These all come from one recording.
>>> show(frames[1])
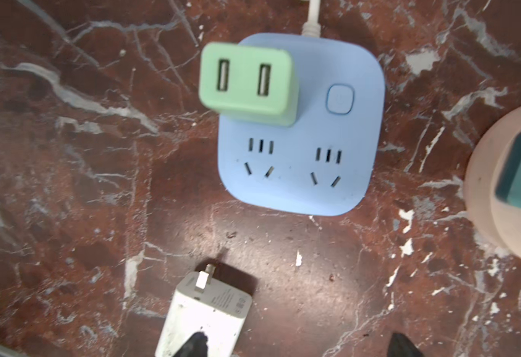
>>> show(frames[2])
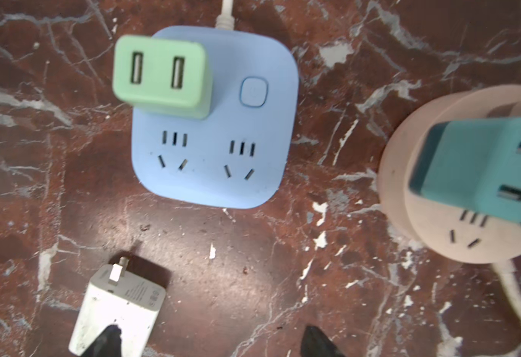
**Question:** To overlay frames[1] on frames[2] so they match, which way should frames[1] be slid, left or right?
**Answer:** left

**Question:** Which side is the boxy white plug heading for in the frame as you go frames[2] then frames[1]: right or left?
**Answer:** right

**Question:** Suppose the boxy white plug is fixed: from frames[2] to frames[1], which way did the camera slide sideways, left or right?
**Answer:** left

